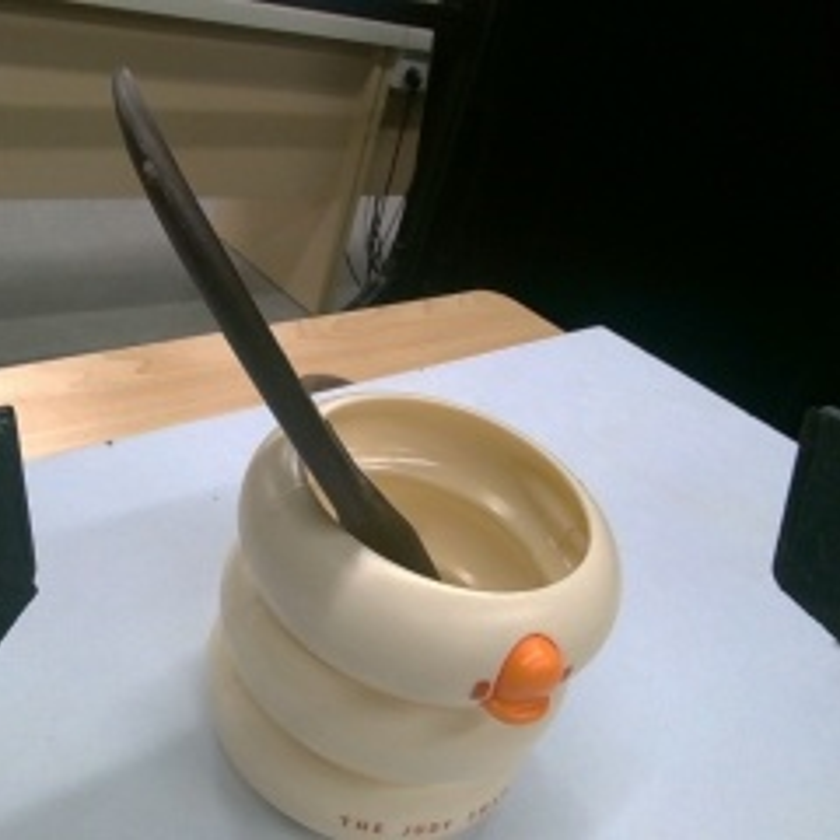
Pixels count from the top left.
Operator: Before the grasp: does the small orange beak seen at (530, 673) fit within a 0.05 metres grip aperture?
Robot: yes
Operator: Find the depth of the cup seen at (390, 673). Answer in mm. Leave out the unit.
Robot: 169
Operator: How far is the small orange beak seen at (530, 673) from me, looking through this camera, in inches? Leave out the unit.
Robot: 6.4
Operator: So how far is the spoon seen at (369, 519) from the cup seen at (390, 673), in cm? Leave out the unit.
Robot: 3.5
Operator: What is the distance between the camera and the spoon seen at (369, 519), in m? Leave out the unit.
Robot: 0.169
